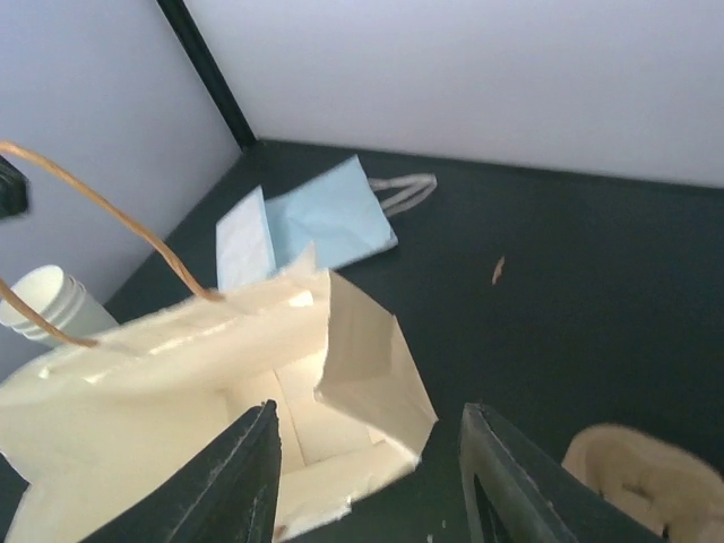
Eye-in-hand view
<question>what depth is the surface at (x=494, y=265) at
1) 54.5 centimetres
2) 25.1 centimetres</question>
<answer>1</answer>
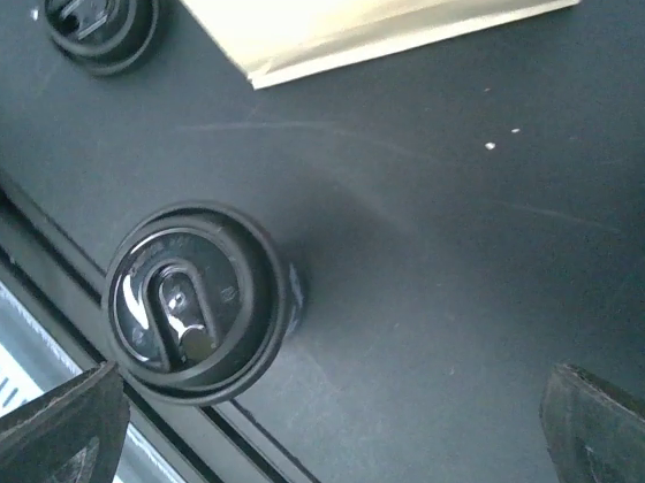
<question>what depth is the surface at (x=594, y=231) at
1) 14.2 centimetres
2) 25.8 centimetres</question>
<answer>2</answer>
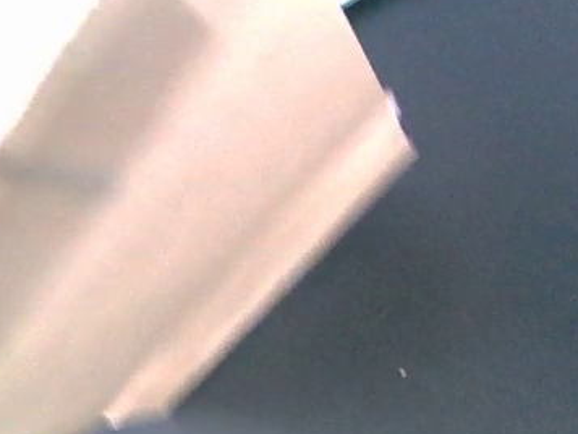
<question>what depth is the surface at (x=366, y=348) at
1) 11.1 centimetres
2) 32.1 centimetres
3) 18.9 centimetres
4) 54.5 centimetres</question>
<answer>2</answer>
